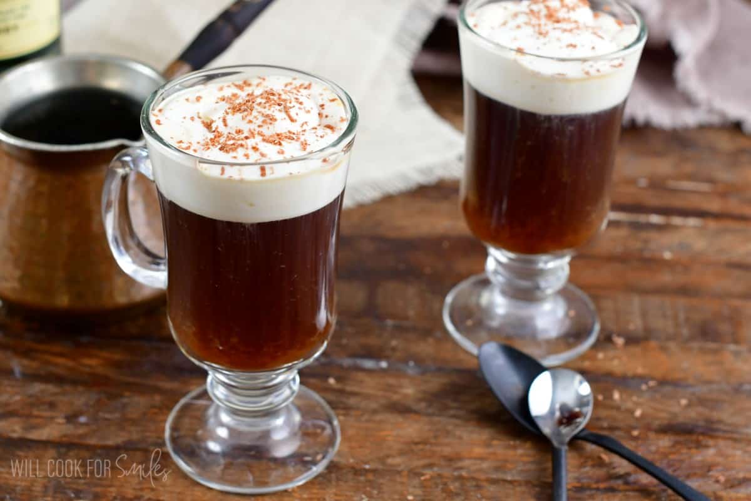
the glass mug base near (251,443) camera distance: 57.7 cm
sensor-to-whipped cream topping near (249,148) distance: 50.0 cm
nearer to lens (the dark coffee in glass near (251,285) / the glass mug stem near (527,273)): the dark coffee in glass
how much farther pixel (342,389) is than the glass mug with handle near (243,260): 9.3 cm
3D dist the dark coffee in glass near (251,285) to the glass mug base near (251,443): 8.5 cm
